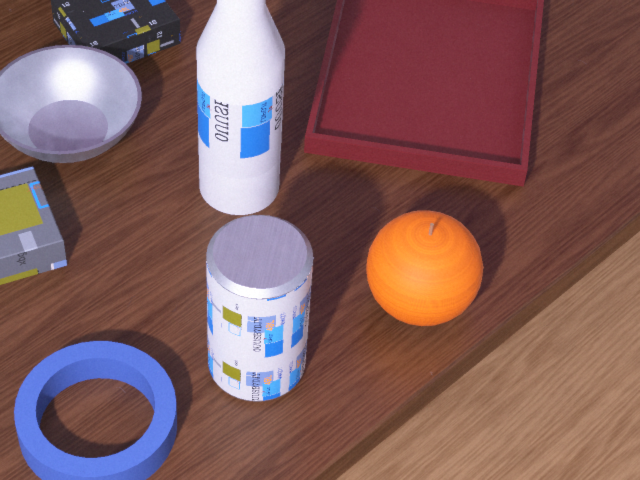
Is the can at x=258, y=306 more remote from the camera than the bowl at x=67, y=102?
(A) Yes
(B) No
B
How far apart, point to point, are pixel x=397, y=318 and the can at x=258, y=306?
(A) 78 mm
(B) 145 mm
B
Can you tell how far pixel x=159, y=242 is from the camera?
(A) 1929 mm
(B) 309 mm
(C) 569 mm
(D) 1048 mm
D
How far into the scene is pixel x=403, y=410, counting from the camera?
(A) 977 mm
(B) 3574 mm
(C) 1868 mm
A
Say whether pixel x=334, y=268 is located less than 500 mm from the camera that shot this.
(A) Yes
(B) No
B
Measure how far the bowl at x=67, y=102 and pixel x=159, y=242 are from each other.
(A) 156 mm
(B) 301 mm
A
distance camera pixel x=205, y=233
(A) 1056 mm
(B) 2152 mm
A
